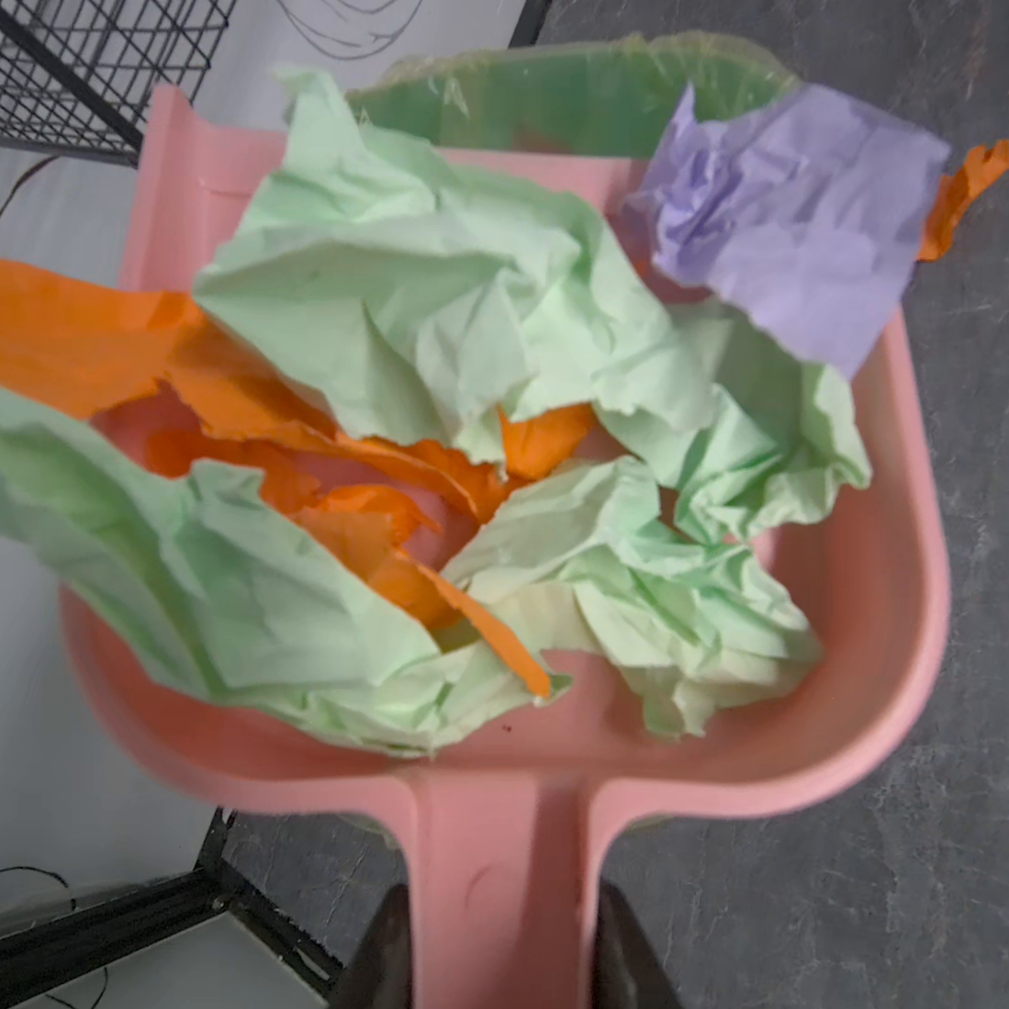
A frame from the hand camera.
gripper aperture needed for the lilac scrap near (779,204)?
A: 4.7 centimetres
B: 2.7 centimetres
Answer: A
Seen from the camera, which is farther off, the lilac scrap near (779,204) or the pink dustpan?
A: the pink dustpan
B: the lilac scrap
Answer: B
